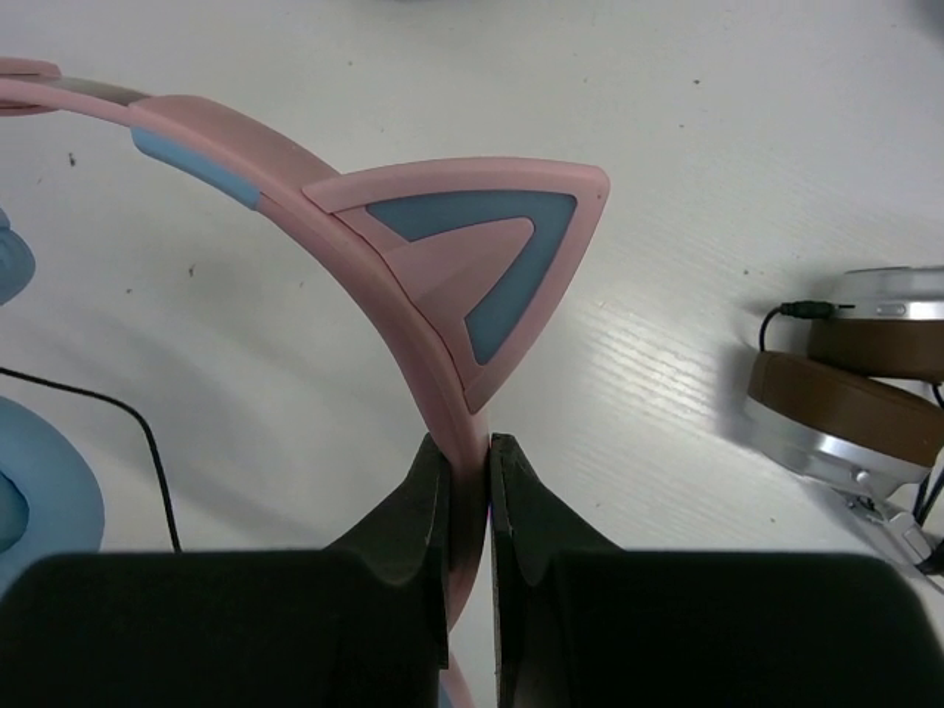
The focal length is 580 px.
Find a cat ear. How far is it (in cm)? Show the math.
Location: (483, 236)
Endpoints: (405, 288), (567, 163)
Apparent span = sqrt((567 - 405)**2 + (288 - 163)**2) = 205 px
Physical span ~ 3.7 cm
Distance = focal length * physical span / apparent span = 580 * 3.7 / 205 = 10.5 cm
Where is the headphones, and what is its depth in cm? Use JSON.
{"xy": [844, 428], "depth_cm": 22.9}
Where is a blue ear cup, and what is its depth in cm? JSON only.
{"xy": [40, 465], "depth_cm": 16.1}
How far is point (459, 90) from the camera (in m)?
0.324
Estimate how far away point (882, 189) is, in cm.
29.3
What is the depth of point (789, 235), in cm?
30.0
